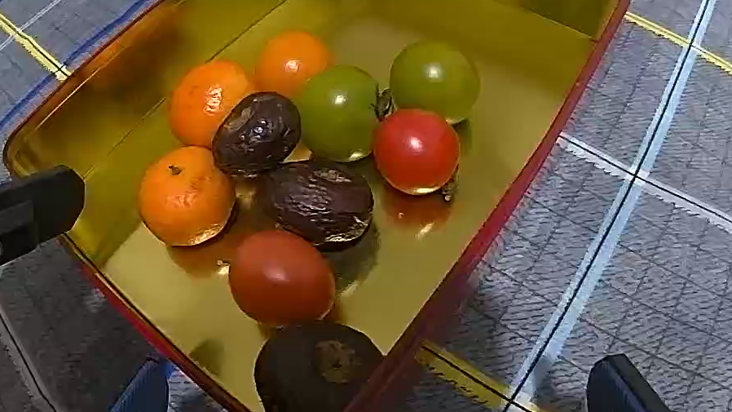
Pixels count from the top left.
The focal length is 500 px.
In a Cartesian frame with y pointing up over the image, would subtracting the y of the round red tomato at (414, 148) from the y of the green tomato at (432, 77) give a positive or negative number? positive
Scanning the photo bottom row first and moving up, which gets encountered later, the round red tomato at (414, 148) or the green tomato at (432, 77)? the green tomato
